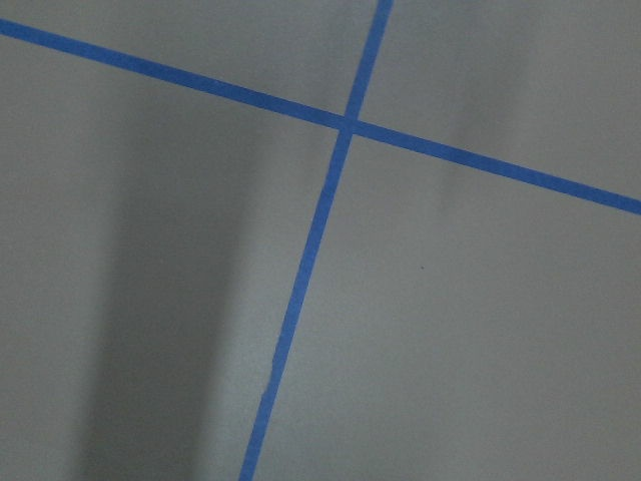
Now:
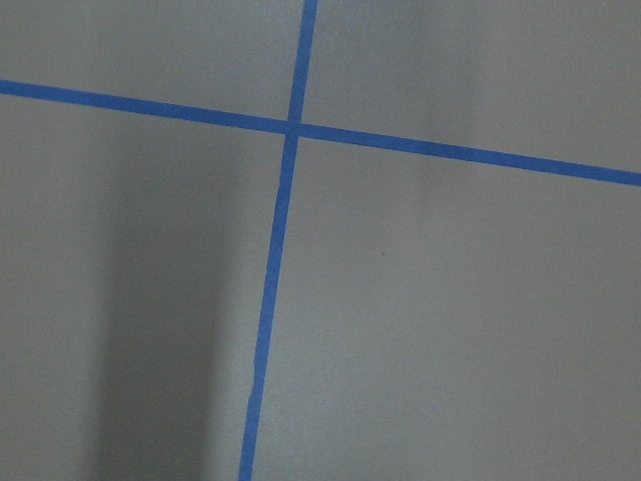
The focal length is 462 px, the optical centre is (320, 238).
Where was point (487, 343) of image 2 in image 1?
[513, 374]
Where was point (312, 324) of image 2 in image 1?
[338, 329]
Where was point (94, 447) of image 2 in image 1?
[102, 420]
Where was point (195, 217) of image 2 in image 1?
[233, 204]
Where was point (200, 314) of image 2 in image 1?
[226, 303]
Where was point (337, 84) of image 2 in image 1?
[402, 83]
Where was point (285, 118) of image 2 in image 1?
[342, 113]
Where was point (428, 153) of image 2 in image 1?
[486, 171]
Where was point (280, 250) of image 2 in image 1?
[317, 249]
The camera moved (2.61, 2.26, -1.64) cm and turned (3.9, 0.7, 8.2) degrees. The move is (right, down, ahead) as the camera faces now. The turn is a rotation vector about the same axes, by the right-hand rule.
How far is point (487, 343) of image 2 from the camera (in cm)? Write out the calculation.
In image 1: (513, 374)
Lens distortion: small
Without the rotation = (513, 374) rotated by (-3.9, -0.7, -8.2) degrees = (530, 379)
Disparity in x = 530 - 487 = 43 px
Pixels from centre = 530 - 320 = 210 px
Depth = (focal length * move right - pixels from centre * move ahead) / disparity = (462 * 2.61 - 210 * (-1.64)) / 43 = (1205.82 - (-344.4)) / 43 = 1550.22 / 43 = 36.1 cm
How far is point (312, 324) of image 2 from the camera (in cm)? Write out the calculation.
In image 1: (338, 329)
Lens distortion: small
Without the rotation = (338, 329) rotated by (-3.9, -0.7, -8.2) degrees = (348, 359)
Disparity in x = 348 - 312 = 36 px
Pixels from centre = 348 - 320 = 28 px
Depth = (focal length * move right - pixels from centre * move ahead) / disparity = (462 * 2.61 - 28 * (-1.64)) / 36 = (1205.82 - (-45.92)) / 36 = 1251.74 / 36 = 34.8 cm
